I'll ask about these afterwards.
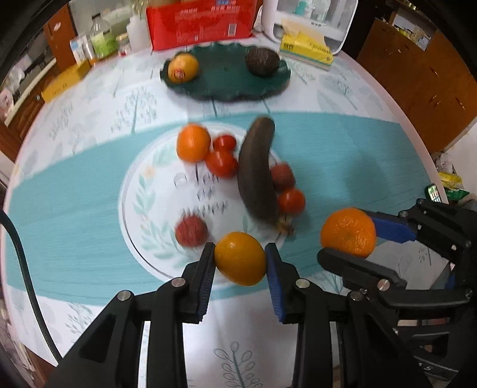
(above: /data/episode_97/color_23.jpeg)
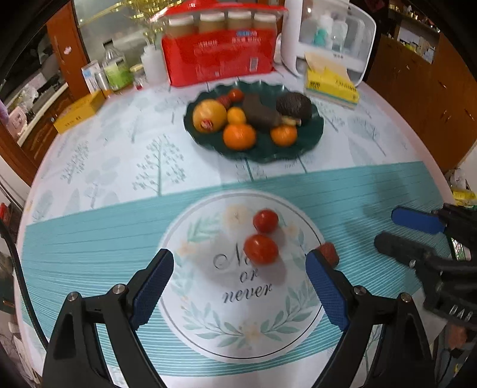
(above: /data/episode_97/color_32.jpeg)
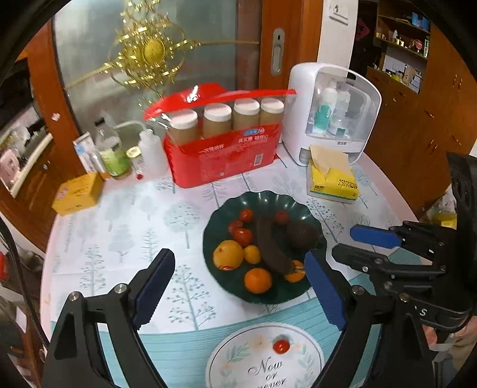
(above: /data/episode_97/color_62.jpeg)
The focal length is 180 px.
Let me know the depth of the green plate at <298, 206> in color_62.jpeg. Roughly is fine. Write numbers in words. thirty-nine centimetres
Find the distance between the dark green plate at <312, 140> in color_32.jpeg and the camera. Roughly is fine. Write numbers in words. twenty-five centimetres
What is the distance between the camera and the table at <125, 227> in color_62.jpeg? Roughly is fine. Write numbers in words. thirty-seven centimetres
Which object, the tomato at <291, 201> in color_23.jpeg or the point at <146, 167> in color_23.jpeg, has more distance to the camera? the point at <146, 167> in color_23.jpeg
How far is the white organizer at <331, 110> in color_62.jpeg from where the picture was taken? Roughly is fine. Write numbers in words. forty-three centimetres
